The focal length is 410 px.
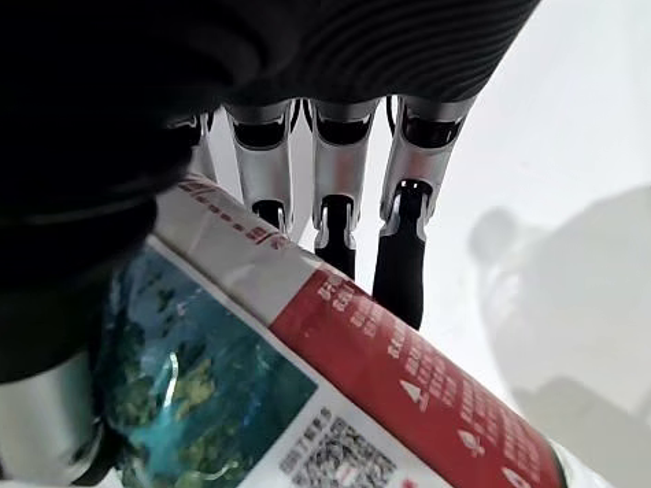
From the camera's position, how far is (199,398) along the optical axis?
0.07m

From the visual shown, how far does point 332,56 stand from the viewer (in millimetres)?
70

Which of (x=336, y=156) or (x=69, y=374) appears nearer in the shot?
(x=69, y=374)

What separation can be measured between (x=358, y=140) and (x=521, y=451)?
9.5 centimetres

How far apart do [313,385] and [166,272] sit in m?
0.03

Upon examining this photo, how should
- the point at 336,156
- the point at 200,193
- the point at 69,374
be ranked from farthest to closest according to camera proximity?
the point at 336,156 → the point at 200,193 → the point at 69,374

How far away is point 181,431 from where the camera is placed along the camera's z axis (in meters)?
0.07

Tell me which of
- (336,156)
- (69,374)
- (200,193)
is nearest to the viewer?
(69,374)

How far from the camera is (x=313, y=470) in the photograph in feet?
0.21

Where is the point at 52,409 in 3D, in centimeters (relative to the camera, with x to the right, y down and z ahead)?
(-4.4, 2.6, 6.4)

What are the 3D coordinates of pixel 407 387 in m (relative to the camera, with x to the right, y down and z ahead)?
(0.014, 0.024, 0.071)

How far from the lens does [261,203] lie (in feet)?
0.46

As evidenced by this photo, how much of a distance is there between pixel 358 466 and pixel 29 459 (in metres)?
0.06

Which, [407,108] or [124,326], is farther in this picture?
[407,108]

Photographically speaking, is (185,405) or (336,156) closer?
(185,405)

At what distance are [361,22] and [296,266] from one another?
0.04m

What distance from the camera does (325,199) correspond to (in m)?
0.15

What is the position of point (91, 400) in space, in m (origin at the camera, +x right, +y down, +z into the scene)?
(-0.041, 0.027, 0.070)

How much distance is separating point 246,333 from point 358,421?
0.076 feet

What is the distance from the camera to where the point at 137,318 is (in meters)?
0.07

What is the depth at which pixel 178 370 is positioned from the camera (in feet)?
0.23

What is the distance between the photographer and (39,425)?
6.4 cm

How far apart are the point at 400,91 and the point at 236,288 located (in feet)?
0.16
